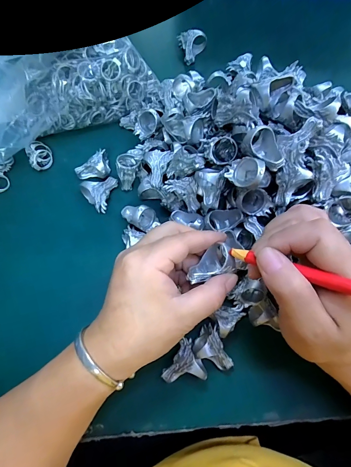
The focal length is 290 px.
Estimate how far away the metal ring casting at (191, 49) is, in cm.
36.8
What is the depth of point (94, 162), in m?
0.302
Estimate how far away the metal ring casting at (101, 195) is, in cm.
29.9
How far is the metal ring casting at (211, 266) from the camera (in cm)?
21.9
